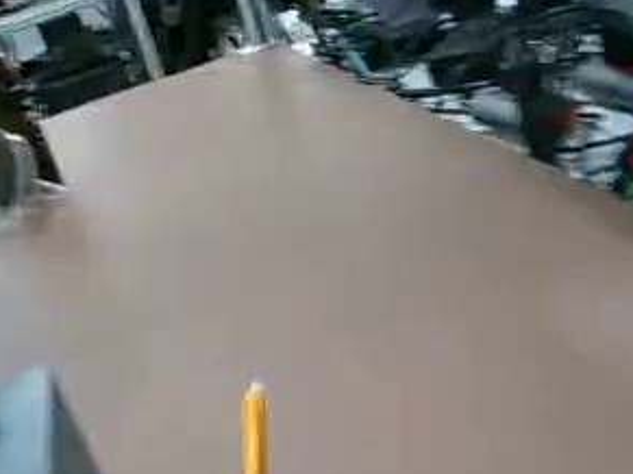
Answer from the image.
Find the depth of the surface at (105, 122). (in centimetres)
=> Approximately 124.6 centimetres.
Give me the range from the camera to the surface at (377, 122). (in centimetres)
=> Approximately 86.3 centimetres.
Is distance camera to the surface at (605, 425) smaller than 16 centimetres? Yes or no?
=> No.
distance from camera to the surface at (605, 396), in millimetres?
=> Approximately 380 millimetres.
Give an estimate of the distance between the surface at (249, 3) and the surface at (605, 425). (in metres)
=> Approximately 1.190 metres.
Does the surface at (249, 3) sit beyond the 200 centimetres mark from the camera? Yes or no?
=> No.
